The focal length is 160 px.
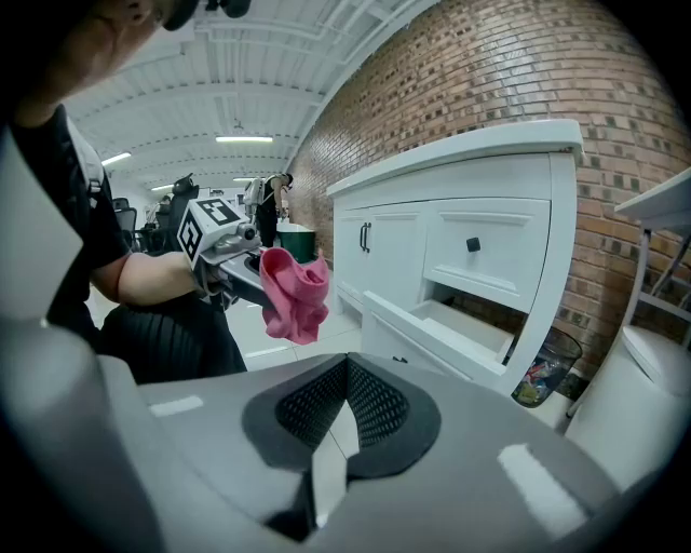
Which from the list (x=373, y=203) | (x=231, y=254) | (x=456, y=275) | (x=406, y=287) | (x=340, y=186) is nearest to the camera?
(x=231, y=254)

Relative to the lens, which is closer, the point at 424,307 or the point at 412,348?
the point at 412,348

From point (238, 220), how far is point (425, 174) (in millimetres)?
465

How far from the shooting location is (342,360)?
9.6 cm

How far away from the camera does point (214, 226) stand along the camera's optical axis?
0.163 meters

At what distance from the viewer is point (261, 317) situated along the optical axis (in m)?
1.018

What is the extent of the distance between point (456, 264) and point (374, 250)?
1.101ft

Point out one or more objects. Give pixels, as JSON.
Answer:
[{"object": "bin", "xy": [539, 372]}, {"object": "brick wall", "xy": [485, 76]}]

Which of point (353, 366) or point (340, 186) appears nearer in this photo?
point (353, 366)

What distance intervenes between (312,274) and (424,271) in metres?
0.381

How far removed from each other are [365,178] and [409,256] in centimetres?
34.1

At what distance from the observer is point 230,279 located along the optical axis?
17.7 centimetres

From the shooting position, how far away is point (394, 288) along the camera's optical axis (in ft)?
1.882

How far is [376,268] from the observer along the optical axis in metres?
0.651

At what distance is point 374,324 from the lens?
0.349m

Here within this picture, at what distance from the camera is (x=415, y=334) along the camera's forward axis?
24.6 centimetres

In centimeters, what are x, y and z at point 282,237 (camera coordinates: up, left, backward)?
(58.8, 102.2, -240.9)

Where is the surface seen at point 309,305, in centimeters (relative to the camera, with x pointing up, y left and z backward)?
(-3.3, 4.1, -17.1)
